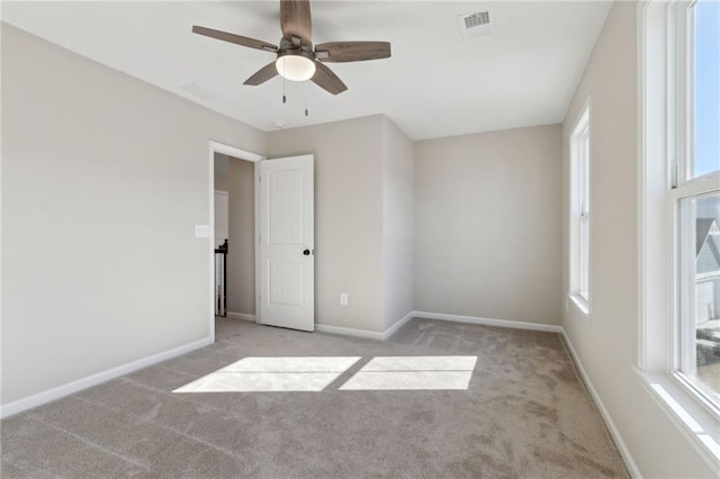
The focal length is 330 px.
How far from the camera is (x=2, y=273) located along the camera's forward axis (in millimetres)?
2146

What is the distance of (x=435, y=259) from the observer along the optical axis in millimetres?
4742

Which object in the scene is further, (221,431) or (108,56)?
(108,56)

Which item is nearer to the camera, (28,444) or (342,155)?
(28,444)

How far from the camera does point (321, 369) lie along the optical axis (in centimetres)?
295

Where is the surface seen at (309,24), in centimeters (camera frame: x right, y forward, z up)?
(-29, 191, 126)

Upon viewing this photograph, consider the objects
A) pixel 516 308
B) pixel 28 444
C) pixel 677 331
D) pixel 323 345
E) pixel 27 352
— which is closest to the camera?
pixel 677 331

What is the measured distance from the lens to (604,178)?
83.8 inches

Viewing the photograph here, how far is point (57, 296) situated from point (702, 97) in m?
3.87

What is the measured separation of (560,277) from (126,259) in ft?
15.5

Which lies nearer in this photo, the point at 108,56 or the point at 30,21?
the point at 30,21

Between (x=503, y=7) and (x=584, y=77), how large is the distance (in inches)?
49.1

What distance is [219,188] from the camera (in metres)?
6.34

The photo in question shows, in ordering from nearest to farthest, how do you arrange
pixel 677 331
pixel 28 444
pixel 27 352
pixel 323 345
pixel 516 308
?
1. pixel 677 331
2. pixel 28 444
3. pixel 27 352
4. pixel 323 345
5. pixel 516 308

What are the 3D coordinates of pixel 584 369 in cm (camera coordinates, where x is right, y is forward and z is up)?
(185, 269, -107)

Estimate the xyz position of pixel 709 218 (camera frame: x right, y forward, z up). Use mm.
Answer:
(1330, 1243, 79)

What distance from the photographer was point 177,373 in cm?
284

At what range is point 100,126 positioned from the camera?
8.79 feet

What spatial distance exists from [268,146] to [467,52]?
9.47 ft

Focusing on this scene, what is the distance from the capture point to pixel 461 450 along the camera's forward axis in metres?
1.82

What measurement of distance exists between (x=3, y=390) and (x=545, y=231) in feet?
17.2

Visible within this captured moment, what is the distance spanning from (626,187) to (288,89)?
277cm

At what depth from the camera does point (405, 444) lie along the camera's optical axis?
1.88 meters
